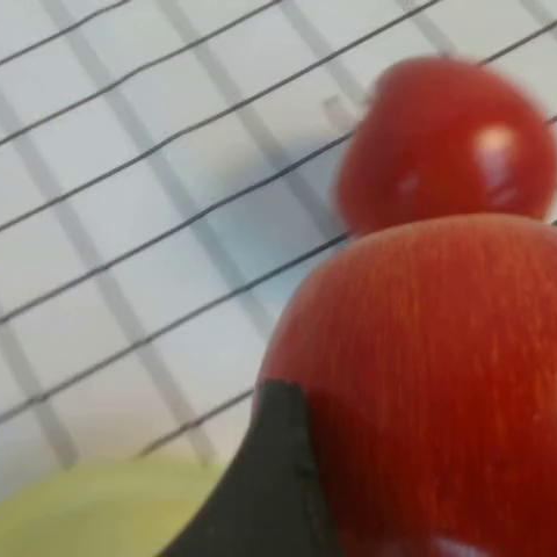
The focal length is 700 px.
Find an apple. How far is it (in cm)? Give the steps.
Location: (449, 142)
Endpoints: (348, 149), (552, 131)
Size in the image = sqrt((552 - 348)^2 + (149 - 131)^2) = 205 px
Physical size: about 6.7 cm
Distance = focal length * physical size / size in the image = 700 * 6.7 / 205 = 22.9 cm
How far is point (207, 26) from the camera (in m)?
0.347
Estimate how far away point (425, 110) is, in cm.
23.3
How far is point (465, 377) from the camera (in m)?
0.089
